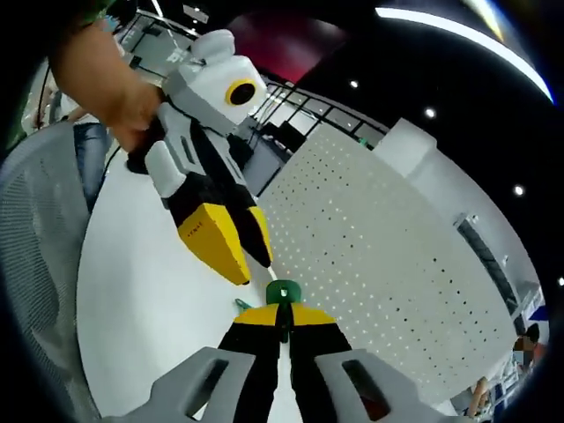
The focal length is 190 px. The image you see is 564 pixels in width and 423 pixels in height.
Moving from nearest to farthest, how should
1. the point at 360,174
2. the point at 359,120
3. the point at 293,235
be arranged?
the point at 360,174
the point at 293,235
the point at 359,120

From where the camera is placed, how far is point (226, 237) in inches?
3.53

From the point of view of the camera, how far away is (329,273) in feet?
1.17

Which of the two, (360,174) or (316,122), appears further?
(316,122)

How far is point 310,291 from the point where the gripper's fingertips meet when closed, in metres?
0.27

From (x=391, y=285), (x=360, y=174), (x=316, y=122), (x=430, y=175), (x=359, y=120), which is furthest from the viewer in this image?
(x=316, y=122)

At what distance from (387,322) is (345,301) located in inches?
3.76

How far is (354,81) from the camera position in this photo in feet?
8.06

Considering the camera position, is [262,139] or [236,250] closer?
[236,250]

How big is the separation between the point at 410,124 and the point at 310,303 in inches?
119.98

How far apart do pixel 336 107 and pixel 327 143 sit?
4478 mm

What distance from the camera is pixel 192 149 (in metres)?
0.10

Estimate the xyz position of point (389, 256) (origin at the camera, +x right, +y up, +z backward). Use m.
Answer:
(0.183, -0.067, -0.286)

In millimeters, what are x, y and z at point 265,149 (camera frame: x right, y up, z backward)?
(-249, 895, -2302)

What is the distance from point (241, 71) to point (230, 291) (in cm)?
34.7

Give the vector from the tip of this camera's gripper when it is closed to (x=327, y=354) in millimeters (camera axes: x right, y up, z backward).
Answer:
(5, 4, 73)

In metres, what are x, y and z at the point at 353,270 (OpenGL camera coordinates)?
(0.130, -0.100, -0.324)

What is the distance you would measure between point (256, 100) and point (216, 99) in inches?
1.54

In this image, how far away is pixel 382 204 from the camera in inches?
12.30

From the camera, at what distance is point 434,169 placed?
203.0cm

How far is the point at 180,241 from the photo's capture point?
1.093ft

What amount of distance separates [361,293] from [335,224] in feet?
0.49

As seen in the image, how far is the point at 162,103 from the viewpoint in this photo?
89mm

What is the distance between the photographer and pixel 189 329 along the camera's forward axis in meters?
0.21

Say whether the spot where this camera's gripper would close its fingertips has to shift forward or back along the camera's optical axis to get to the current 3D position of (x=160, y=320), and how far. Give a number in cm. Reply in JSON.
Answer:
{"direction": "forward", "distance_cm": 6.6}

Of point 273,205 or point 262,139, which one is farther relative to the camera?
point 262,139

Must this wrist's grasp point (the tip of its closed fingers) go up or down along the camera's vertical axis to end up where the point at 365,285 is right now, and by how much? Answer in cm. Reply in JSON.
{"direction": "down", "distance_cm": 6.7}
